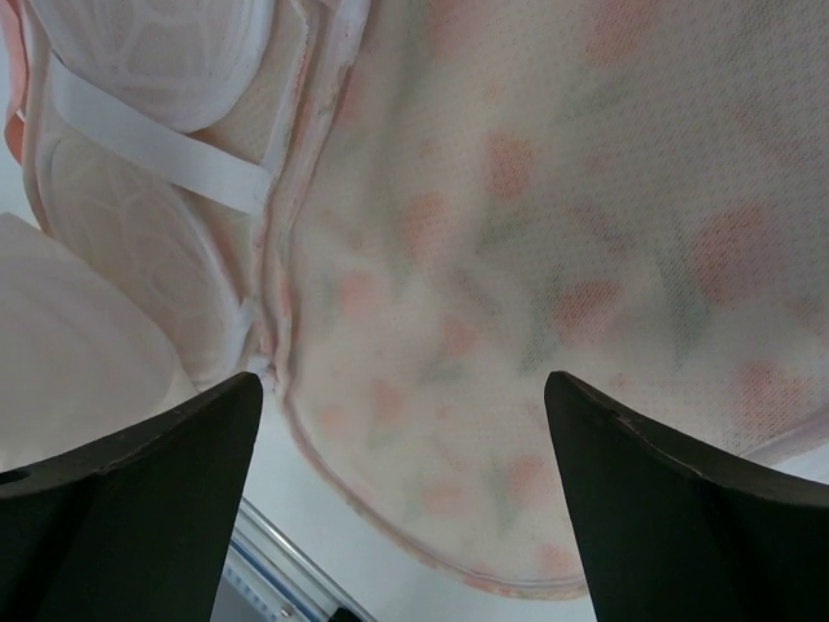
Give the lateral move that would center the gripper on the bag at (534, 188). Measure in cm. Answer in a sentence.
The lateral move that lines the hand up with the bag at (534, 188) is 4.2 cm to the right.
How far forward along the gripper's pointing direction does the bag at (534, 188) sit relative to the gripper's fingertips (cm)? Answer in a sentence.
The bag at (534, 188) lies ahead of the gripper tips, along the gripper axis, by 5.3 cm.
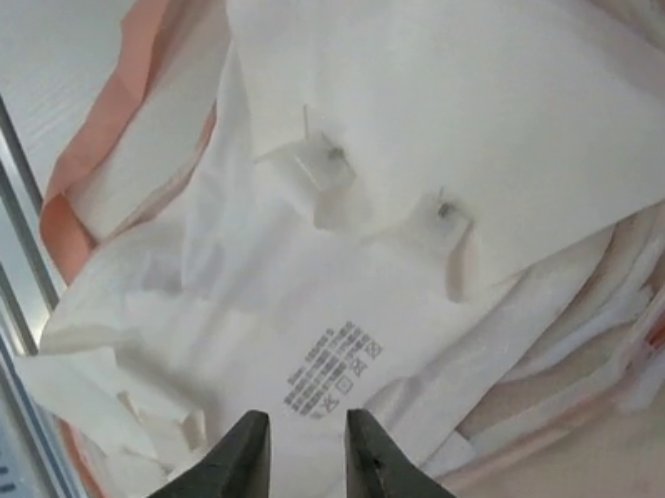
Give the lateral move that would center the gripper on the pink strap at (130, 80). Measure in cm. Answer in a sentence.
The lateral move that lines the hand up with the pink strap at (130, 80) is 7.9 cm to the left.
How far forward along the gripper's pointing direction does the pink strap at (130, 80) sit relative to the gripper's fingertips (cm)? Answer in a sentence.
The pink strap at (130, 80) lies ahead of the gripper tips, along the gripper axis, by 18.7 cm.
